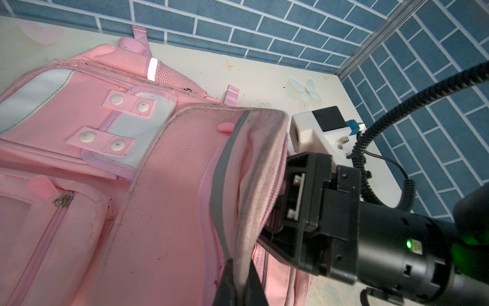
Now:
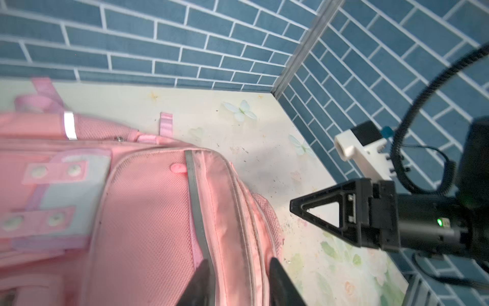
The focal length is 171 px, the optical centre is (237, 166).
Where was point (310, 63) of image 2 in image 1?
[393, 45]
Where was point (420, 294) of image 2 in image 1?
out of view
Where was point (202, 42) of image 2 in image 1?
[284, 11]
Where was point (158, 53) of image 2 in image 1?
[240, 20]
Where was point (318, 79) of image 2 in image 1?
[400, 64]
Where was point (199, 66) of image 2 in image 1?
[272, 38]
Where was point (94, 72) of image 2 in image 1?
[180, 35]
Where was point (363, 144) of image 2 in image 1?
moved
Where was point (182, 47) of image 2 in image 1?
[263, 15]
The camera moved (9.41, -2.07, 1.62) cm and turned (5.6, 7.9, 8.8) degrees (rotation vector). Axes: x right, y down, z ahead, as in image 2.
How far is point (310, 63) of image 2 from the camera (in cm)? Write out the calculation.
In image 1: (393, 45)
Lens distortion: small, but non-square pixels can throw off triangulation
Depth ≈ 62.9 cm
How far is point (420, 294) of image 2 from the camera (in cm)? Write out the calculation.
In image 1: out of view, so can't triangulate
Depth ≈ 46.3 cm
